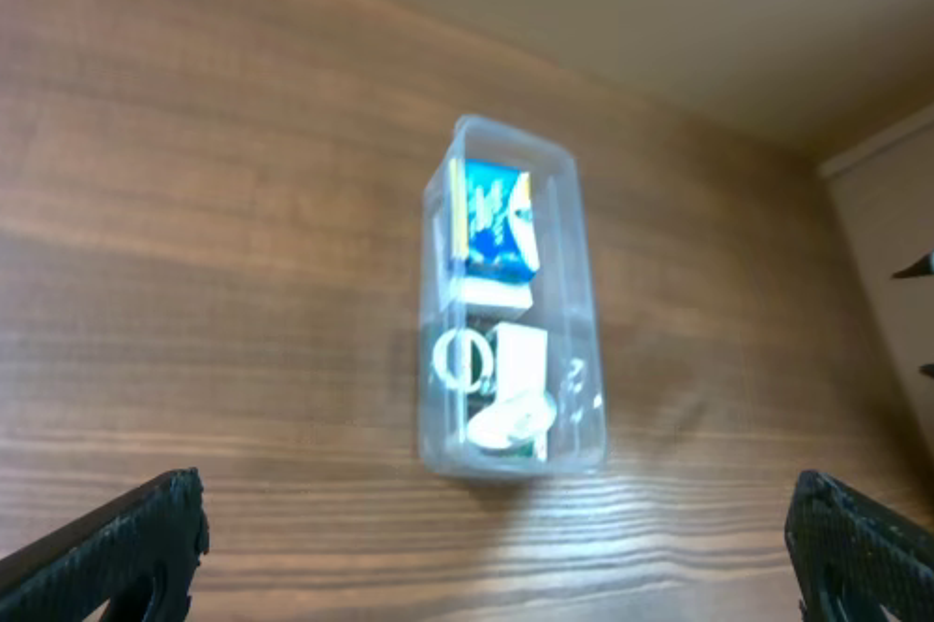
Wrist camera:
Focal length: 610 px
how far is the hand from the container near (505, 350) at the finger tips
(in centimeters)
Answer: 44.7
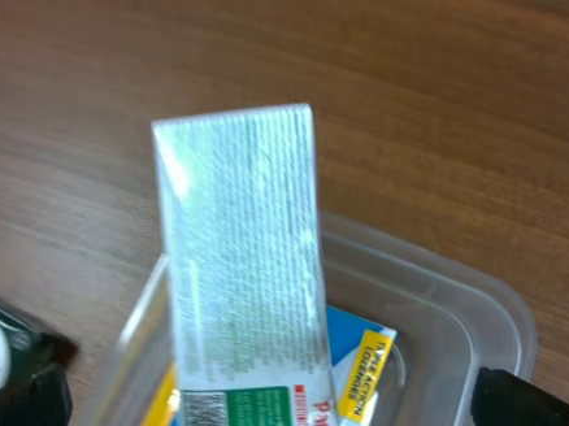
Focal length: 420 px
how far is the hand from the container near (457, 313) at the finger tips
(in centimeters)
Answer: 17.9
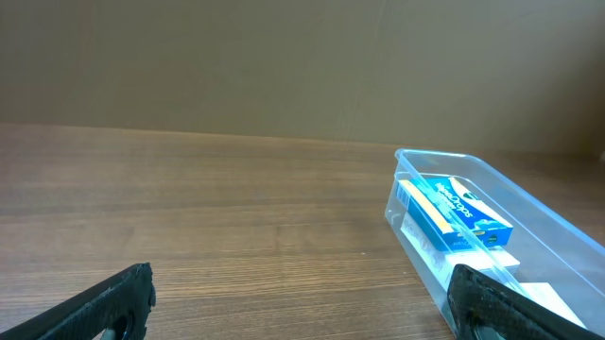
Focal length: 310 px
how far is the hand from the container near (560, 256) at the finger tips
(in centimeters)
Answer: 34.9
